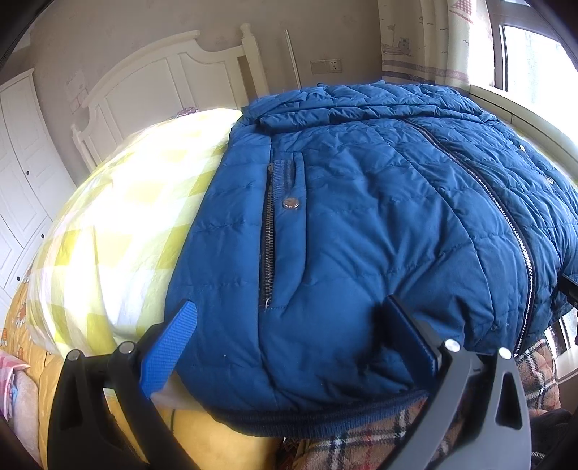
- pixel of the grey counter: not in this picture
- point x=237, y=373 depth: 3.7 inches
